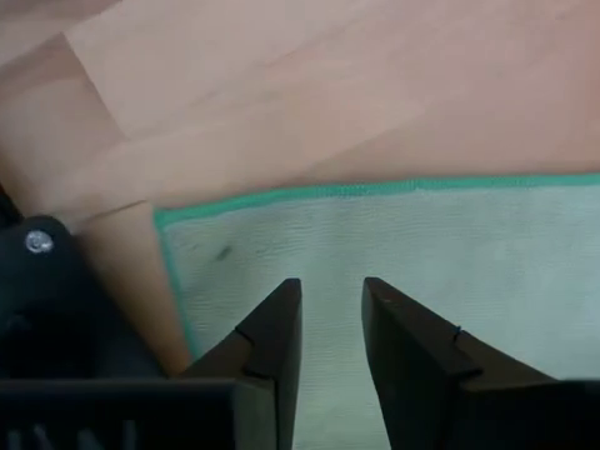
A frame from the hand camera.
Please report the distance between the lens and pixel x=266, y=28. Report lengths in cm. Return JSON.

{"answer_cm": 16.2}

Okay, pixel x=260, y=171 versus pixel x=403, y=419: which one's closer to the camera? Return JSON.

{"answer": "pixel x=403, y=419"}

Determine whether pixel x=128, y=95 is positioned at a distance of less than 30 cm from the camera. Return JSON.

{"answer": true}

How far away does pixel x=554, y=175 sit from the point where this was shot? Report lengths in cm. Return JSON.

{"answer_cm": 19.0}

